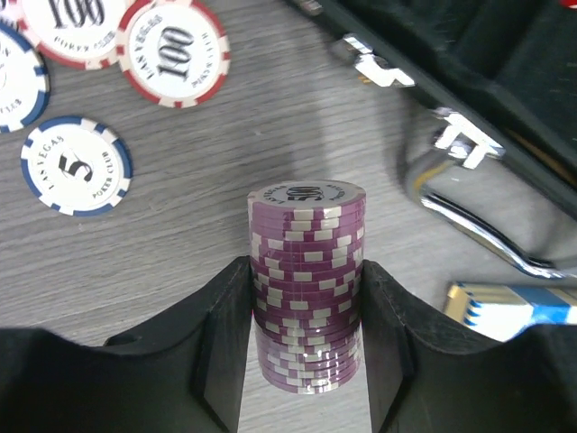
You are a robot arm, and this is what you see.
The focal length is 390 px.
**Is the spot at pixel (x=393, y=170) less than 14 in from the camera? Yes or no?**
yes

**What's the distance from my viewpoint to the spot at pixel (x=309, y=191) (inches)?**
5.3 in

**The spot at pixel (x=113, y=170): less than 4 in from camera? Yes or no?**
no

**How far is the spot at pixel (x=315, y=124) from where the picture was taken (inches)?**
6.6 in

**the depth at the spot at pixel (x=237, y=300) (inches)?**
4.5 in

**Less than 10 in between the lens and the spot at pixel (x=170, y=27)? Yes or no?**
yes

